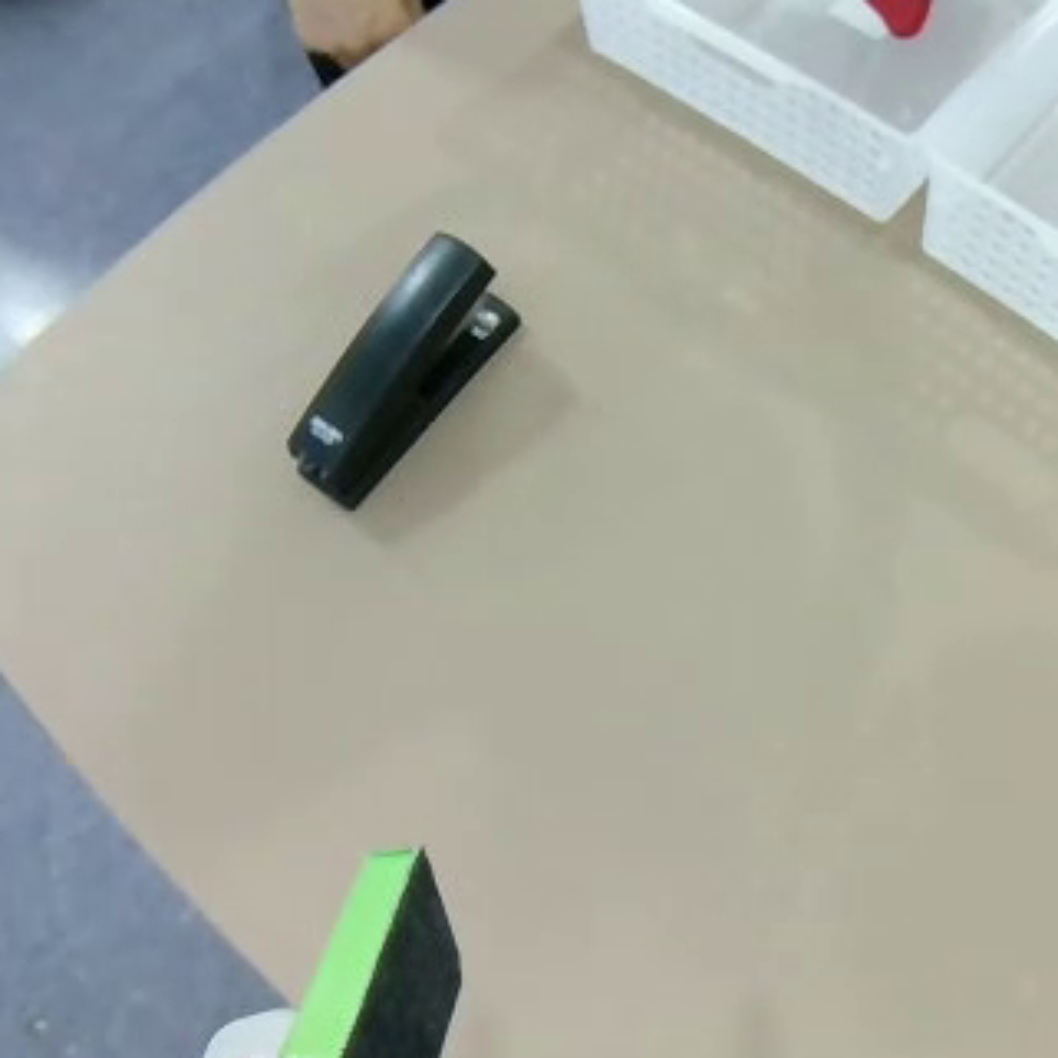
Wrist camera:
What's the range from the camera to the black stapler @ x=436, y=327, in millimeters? It's 487 mm away.
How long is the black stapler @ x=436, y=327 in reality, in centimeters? Estimated 11.6 cm.
